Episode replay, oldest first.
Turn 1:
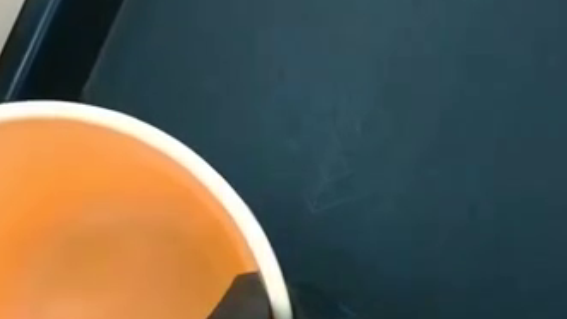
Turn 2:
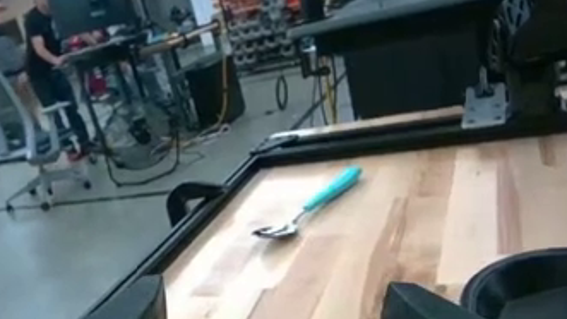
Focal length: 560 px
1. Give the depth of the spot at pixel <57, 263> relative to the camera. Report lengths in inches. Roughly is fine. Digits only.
109
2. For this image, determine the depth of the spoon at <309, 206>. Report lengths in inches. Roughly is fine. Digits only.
25
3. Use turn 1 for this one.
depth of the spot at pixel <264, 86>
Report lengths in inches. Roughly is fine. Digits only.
8
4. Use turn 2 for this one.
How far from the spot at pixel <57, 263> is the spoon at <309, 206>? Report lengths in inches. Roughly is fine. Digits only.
99
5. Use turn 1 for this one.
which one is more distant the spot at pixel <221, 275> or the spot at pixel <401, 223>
spot at pixel <401, 223>
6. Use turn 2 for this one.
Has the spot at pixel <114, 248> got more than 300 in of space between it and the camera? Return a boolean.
false
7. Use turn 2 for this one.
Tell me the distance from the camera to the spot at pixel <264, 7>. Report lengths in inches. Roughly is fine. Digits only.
200
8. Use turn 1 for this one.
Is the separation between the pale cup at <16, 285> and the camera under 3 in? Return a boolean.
false
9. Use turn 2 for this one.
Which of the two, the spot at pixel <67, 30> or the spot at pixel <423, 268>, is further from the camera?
spot at pixel <67, 30>
